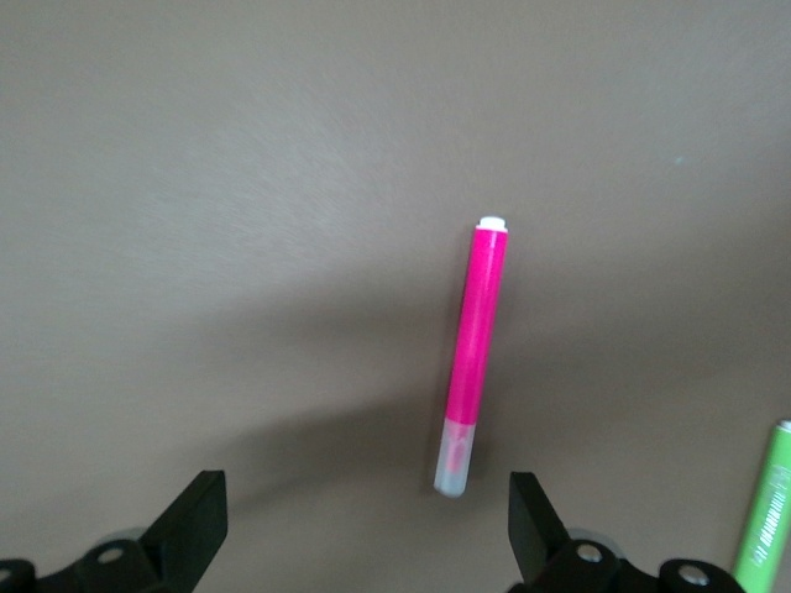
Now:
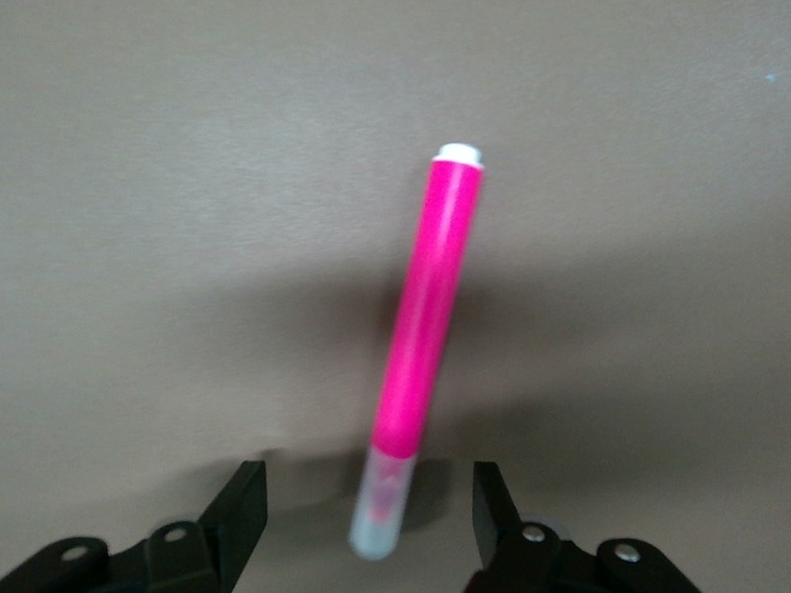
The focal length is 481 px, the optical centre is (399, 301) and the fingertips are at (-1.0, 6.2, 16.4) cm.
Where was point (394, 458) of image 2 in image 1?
[463, 425]
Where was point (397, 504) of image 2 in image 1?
[466, 457]
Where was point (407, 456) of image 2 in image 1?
[471, 423]
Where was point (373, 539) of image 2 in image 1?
[452, 483]
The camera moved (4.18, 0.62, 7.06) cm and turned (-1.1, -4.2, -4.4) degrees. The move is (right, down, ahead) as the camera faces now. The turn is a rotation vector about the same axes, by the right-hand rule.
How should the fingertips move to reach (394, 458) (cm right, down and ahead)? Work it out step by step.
Match in image 1: (463, 425)
Lens distortion: small
Corrected for the turn = (463, 425) rotated by (1.1, 4.2, 4.4) degrees = (489, 423)
Parallax in x = 489 - 394 = 95 px
Pixels from centre = 489 - 399 = 90 px
Depth = (focal length * move right - pixels from centre * move ahead) / parallax = (481 * 4.18 - 90 * 7.06) / 95 = (2010.58 - 635.4) / 95 = 1375.18 / 95 = 14.5 cm
Right of the camera = (x - centre x) * depth / focal length = (394 - 399) * 14.5 / 481 = -0.2 cm
Down from the camera = (y - centre y) * depth / focal length = (458 - 301) * 14.5 / 481 = 4.7 cm
Offset = (right, down, depth) - fingertips = (-0.2, 4.7, 14.5) - (-1.0, 6.2, 16.4) = (0.8, -1.5, -1.9) cm
Between the fingers? maybe
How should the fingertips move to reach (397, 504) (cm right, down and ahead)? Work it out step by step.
Match in image 1: (466, 457)
Lens distortion: small
Corrected for the turn = (466, 457) rotated by (1.1, 4.2, 4.4) degrees = (490, 455)
Parallax in x = 490 - 397 = 93 px
Pixels from centre = 490 - 399 = 91 px
Depth = (focal length * move right - pixels from centre * move ahead) / parallax = (481 * 4.18 - 91 * 7.06) / 93 = (2010.58 - 642.46) / 93 = 1368.12 / 93 = 14.7 cm
Right of the camera = (x - centre x) * depth / focal length = (397 - 399) * 14.7 / 481 = -0.1 cm
Down from the camera = (y - centre y) * depth / focal length = (504 - 301) * 14.7 / 481 = 6.2 cm
Offset = (right, down, depth) - fingertips = (-0.1, 6.2, 14.7) - (-1.0, 6.2, 16.4) = (0.9, 0.0, -1.7) cm
Between the fingers? yes
